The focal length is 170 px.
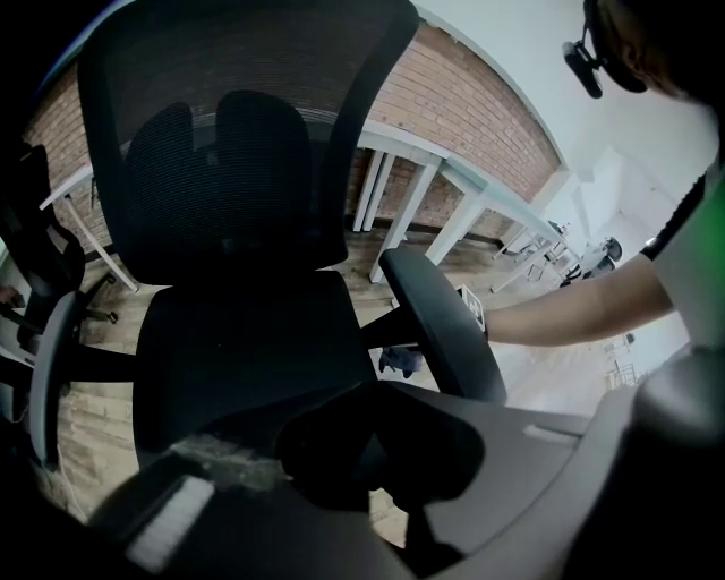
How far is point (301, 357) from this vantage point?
277 millimetres

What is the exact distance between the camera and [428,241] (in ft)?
4.801

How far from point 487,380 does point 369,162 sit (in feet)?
3.760

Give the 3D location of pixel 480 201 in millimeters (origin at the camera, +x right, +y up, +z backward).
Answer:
(331, 291, -410)

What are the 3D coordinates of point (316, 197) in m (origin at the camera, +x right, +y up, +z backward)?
(-0.081, 0.159, -0.237)

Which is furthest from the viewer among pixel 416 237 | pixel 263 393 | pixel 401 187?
pixel 416 237

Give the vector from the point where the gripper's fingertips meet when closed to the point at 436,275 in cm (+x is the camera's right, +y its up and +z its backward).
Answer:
(8.1, 8.4, -10.4)

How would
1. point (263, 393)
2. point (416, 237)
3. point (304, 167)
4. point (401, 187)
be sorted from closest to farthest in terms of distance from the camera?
point (304, 167)
point (263, 393)
point (401, 187)
point (416, 237)

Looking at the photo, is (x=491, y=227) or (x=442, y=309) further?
(x=491, y=227)

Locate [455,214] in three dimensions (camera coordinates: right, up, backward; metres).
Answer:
(0.292, 0.284, -0.502)

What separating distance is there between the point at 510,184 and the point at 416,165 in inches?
43.27

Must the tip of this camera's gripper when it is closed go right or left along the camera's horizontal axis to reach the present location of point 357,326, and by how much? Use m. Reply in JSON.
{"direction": "left", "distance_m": 0.030}

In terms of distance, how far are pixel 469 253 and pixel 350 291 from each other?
4.618 ft

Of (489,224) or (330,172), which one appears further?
(489,224)

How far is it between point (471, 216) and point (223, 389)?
75.0cm

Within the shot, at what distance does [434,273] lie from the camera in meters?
0.216

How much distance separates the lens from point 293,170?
0.649 ft

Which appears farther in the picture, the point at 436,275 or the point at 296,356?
the point at 296,356

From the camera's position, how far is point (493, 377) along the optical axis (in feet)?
0.478

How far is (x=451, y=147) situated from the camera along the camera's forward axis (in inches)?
33.92

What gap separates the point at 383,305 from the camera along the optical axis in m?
0.964

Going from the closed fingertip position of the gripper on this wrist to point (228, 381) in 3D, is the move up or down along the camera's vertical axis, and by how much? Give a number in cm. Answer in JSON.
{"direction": "down", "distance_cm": 8.2}

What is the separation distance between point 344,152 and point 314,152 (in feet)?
0.144

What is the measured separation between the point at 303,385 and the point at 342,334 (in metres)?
0.115

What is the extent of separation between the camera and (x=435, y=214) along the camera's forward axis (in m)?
1.365

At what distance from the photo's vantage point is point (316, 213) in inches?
10.12

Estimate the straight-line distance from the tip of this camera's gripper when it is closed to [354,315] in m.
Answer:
0.241
